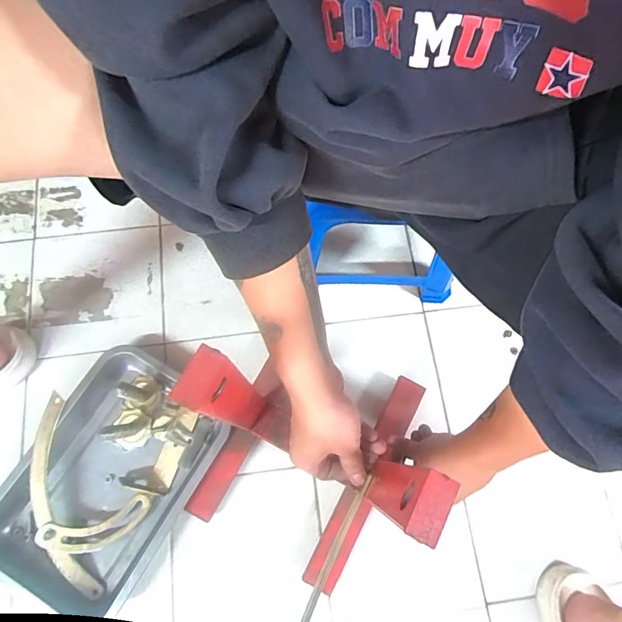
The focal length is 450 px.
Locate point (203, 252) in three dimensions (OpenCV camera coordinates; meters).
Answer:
(-0.177, -0.096, 0.738)

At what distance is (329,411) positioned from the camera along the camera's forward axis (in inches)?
15.09

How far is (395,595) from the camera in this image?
611mm

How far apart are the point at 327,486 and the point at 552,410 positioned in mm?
430

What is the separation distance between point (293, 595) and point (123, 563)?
0.233m

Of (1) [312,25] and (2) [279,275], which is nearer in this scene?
(1) [312,25]

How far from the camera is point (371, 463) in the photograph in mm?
457

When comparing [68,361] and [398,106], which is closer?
[398,106]

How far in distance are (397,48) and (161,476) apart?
1.981 feet

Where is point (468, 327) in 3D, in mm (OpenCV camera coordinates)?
(253, 26, 720)

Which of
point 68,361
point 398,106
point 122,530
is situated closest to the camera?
point 398,106

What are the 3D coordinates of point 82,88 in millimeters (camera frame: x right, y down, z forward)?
(-145, -141, 285)

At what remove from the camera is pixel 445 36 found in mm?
206

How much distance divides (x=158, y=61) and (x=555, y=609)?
2.348 feet

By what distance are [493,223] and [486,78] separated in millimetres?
148

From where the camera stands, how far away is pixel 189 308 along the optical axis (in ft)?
2.319

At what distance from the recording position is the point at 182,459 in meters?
0.636

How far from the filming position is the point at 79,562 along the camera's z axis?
0.598m

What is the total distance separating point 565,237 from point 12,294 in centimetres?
77.5

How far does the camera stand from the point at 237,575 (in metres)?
0.615

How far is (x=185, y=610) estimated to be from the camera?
0.596 meters

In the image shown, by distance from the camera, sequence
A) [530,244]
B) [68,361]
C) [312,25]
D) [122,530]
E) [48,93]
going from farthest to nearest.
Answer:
[68,361] → [122,530] → [530,244] → [48,93] → [312,25]

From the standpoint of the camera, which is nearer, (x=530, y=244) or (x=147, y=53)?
(x=147, y=53)
